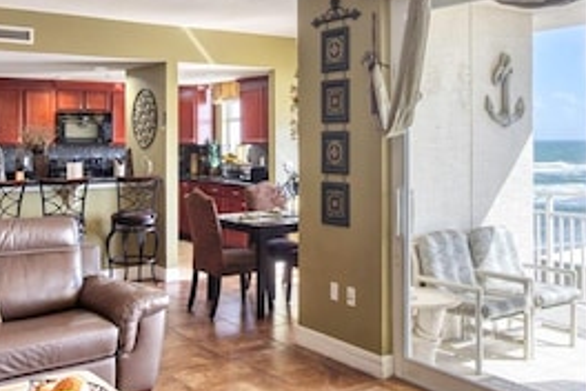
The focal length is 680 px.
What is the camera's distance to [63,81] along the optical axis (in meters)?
10.5

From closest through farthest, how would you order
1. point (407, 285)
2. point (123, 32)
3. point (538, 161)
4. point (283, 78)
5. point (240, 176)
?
point (538, 161)
point (407, 285)
point (123, 32)
point (283, 78)
point (240, 176)

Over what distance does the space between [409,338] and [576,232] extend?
4.37ft

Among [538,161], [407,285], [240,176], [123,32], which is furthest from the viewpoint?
[240,176]

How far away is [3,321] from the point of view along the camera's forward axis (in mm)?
3902

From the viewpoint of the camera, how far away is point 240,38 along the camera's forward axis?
754 centimetres

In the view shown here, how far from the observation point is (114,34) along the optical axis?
260 inches

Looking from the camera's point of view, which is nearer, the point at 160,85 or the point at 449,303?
the point at 449,303

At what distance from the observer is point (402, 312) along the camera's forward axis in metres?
4.31

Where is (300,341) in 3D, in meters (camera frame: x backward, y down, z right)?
(-4.99, 1.02, 0.05)

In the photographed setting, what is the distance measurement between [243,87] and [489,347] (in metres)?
6.90

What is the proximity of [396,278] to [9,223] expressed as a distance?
2.38m

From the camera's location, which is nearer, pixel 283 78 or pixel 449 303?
pixel 449 303

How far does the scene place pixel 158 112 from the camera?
7145 mm

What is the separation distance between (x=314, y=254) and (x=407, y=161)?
3.44 feet

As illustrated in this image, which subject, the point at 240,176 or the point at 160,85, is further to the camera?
the point at 240,176

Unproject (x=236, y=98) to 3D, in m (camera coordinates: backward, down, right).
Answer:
(-10.37, -1.50, -0.87)

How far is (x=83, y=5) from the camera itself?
19.4ft

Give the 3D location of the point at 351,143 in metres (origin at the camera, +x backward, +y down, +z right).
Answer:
(-4.43, -0.35, 0.38)

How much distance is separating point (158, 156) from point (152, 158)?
0.20 metres

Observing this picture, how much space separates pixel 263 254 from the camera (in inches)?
225

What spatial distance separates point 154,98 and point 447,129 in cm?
401

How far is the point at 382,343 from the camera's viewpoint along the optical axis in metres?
4.34
